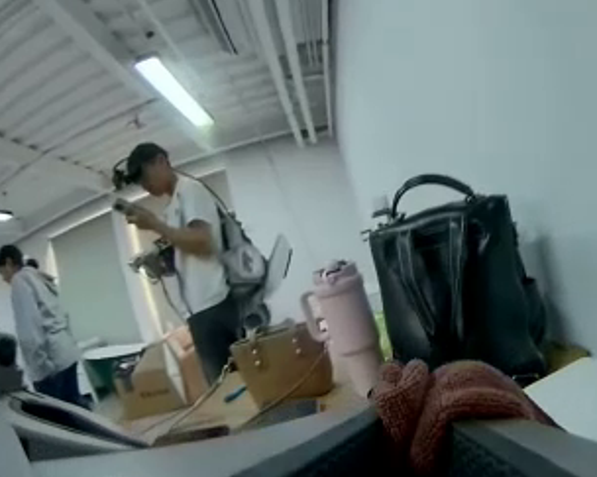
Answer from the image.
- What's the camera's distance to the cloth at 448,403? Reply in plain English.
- The estimated depth of the cloth at 448,403 from the camera is 0.08m.
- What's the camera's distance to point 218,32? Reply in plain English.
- The estimated depth of point 218,32 from the camera is 2.11m.
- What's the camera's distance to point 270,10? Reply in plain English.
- The estimated depth of point 270,10 from the camera is 1.88m.
